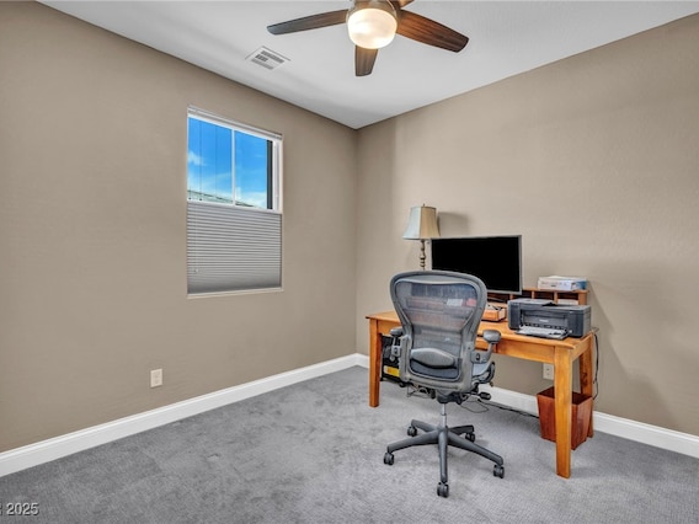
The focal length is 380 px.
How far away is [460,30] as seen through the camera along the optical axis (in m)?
2.41

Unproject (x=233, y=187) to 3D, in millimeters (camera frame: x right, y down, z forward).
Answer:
(-972, -624, 3229)

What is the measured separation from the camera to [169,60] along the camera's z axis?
2.80 meters

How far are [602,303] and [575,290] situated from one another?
25 cm

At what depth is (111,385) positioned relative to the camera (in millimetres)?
2529

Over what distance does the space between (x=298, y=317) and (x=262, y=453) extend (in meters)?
1.49

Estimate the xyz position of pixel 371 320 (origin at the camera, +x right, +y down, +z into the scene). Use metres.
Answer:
(0.18, 0.48, 3.10)

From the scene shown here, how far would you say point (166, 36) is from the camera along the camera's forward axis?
2.57 metres

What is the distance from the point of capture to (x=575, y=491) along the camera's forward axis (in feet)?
6.17

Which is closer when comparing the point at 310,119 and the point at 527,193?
the point at 527,193

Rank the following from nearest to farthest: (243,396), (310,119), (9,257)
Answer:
(9,257), (243,396), (310,119)

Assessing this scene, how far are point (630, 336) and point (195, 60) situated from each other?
3.62 meters

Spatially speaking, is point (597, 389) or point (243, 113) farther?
point (243, 113)

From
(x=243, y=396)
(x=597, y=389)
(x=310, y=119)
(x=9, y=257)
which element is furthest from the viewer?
(x=310, y=119)

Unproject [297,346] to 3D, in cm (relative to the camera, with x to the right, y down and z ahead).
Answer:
(-49, 80, 364)

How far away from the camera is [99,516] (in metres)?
1.77

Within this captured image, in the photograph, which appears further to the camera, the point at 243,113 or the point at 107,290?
the point at 243,113

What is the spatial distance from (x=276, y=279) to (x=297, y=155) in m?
1.20

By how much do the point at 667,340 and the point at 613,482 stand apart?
975mm

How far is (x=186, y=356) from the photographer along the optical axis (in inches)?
114

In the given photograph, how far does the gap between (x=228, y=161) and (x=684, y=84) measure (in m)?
3.23

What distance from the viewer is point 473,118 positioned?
3.25 m

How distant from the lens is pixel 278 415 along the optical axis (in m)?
2.87
